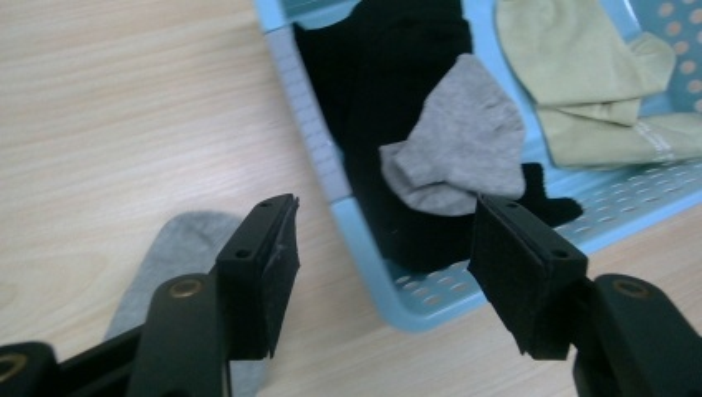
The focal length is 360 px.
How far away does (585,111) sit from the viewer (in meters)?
0.26

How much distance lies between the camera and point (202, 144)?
0.739ft

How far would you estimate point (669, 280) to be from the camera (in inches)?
10.78

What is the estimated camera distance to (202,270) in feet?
0.70

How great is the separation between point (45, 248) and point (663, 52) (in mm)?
434

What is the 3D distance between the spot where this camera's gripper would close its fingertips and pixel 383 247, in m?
0.09

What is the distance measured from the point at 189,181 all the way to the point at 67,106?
0.08 meters

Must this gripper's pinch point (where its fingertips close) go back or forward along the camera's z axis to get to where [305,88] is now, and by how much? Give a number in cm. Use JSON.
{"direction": "forward", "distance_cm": 4.0}

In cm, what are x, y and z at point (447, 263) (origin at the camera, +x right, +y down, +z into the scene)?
(5.5, 3.7, 20.5)

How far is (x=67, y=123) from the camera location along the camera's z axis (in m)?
0.21

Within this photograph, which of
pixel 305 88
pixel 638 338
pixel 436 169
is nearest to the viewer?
pixel 638 338

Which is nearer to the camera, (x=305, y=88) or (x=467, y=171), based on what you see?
(x=305, y=88)

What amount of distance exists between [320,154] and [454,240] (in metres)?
0.11

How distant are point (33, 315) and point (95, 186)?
3.17 inches

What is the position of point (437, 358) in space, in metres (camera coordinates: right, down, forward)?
(0.058, 0.107, 0.241)

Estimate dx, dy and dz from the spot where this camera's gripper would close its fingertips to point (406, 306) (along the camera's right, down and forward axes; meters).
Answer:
(0.015, 0.041, 0.049)

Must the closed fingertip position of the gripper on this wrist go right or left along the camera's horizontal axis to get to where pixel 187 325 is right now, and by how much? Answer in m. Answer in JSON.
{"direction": "left", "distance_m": 0.036}

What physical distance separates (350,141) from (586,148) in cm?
16.8

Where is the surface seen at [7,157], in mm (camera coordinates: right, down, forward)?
(-200, -24, 208)

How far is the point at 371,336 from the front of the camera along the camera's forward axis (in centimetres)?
23.5

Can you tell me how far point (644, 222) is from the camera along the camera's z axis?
17.5 centimetres

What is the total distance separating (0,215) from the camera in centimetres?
20.6

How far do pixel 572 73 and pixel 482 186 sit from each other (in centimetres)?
12.1

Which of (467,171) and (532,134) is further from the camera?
(532,134)

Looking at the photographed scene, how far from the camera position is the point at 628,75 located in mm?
249

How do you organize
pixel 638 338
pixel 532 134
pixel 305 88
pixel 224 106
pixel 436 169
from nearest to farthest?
pixel 638 338, pixel 305 88, pixel 436 169, pixel 224 106, pixel 532 134

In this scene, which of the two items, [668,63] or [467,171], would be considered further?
[668,63]
